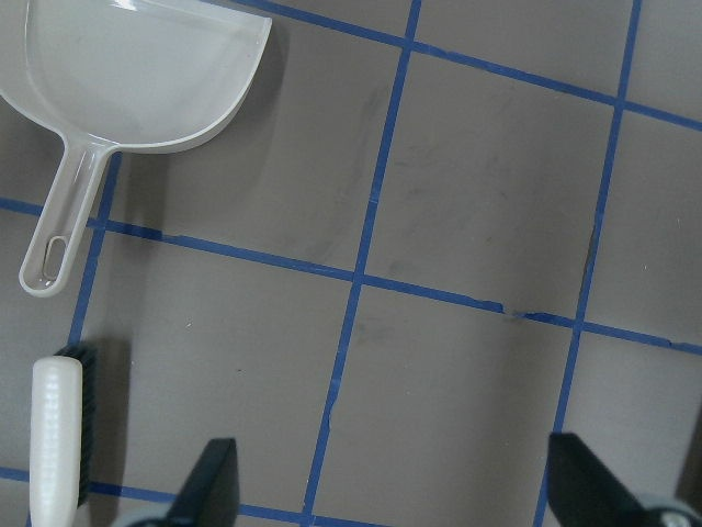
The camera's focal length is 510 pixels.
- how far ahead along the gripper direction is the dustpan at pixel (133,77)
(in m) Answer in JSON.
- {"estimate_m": 0.33}
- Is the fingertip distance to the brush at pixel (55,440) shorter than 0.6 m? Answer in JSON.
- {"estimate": true}
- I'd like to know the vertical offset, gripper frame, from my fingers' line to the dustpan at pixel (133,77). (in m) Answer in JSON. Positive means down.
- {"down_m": -0.20}
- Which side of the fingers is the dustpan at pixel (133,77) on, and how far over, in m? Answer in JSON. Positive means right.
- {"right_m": -0.22}
